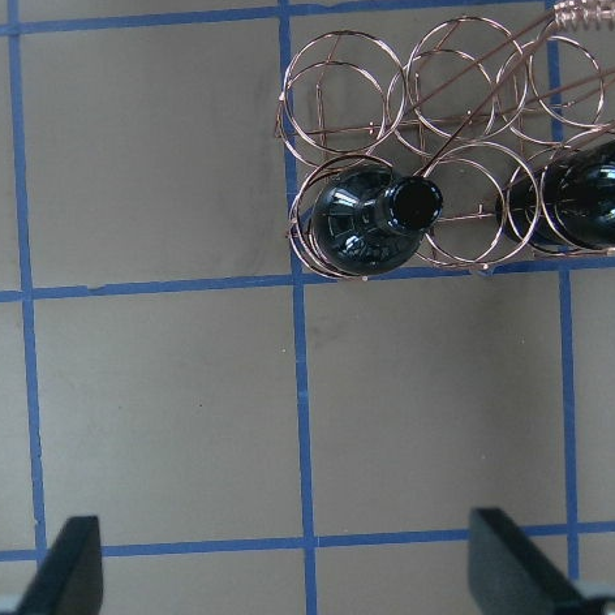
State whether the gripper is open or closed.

Open

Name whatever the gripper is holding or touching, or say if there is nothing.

Nothing

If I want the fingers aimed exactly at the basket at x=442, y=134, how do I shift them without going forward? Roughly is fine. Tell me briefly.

16 centimeters right and 17 centimeters up, then it's aligned.

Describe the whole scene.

A copper-coloured wire rack with circular holders sits at the top right on a grey surface marked with a grid of blue lines. Two dark, shiny bottles are in the rack, while its other visible holders are empty. Two dark, blurry gripper fingers show at the bottom edge of the view.

